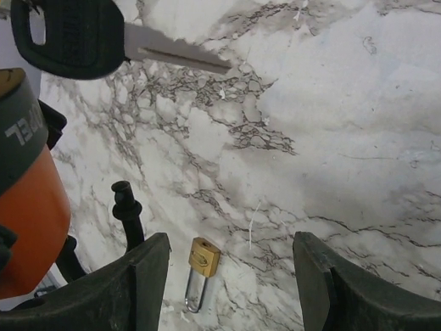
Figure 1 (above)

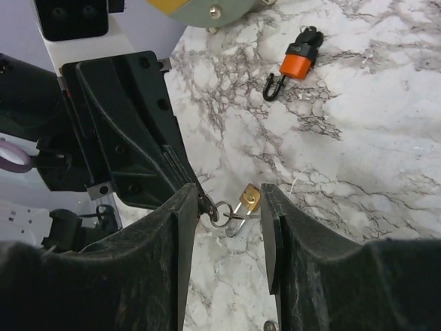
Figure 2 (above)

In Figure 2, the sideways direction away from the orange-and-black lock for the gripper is left.
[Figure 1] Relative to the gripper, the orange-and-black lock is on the left.
